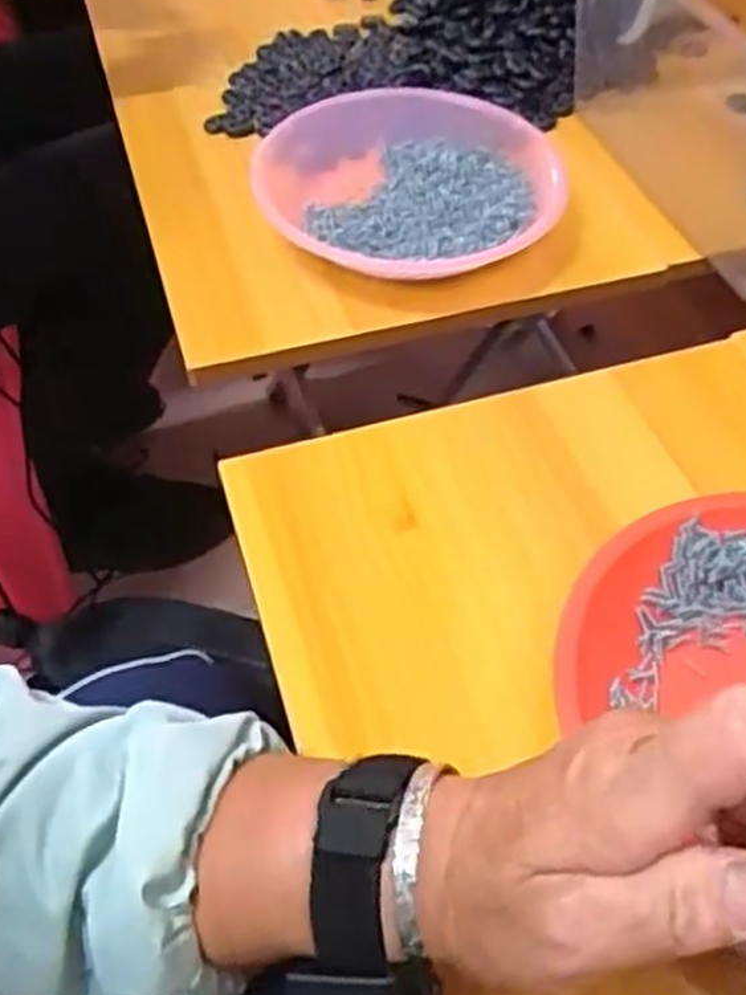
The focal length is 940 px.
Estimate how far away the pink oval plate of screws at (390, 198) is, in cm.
60.6
